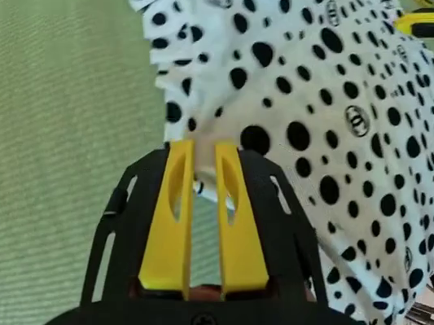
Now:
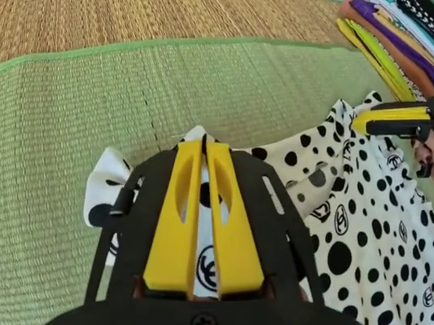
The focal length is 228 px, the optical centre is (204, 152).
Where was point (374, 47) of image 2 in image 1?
out of view
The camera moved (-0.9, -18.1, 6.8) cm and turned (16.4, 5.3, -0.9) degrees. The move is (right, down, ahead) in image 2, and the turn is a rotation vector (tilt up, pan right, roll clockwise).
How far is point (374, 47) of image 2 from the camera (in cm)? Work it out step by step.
Match in image 1: out of view, so can't triangulate
Depth ≈ 43.0 cm
